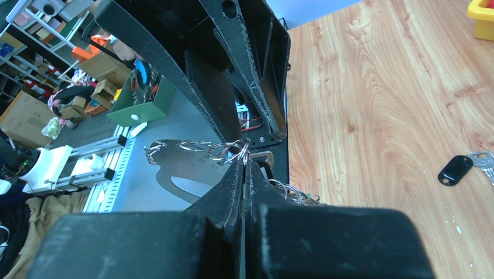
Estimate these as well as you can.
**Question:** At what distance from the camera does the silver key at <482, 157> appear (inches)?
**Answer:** Roughly 12.7 in from the viewpoint.

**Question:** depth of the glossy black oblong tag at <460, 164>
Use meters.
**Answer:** Roughly 0.326 m.

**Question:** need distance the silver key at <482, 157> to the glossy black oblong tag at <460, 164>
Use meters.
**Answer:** About 0.027 m apart.

